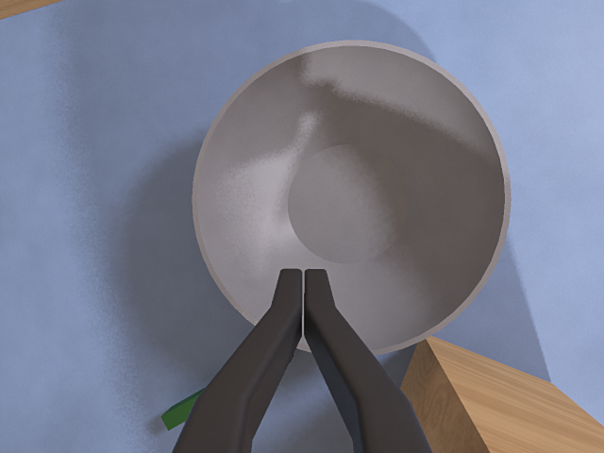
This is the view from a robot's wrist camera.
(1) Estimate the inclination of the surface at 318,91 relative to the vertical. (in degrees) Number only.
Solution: 37
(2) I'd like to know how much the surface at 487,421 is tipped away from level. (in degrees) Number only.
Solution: 90
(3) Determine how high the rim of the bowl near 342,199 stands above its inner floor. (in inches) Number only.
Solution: 1.9
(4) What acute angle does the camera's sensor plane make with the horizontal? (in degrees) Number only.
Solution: 8
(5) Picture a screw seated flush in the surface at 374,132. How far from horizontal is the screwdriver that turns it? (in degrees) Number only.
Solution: 53
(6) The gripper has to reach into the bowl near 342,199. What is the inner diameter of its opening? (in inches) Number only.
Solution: 5.5
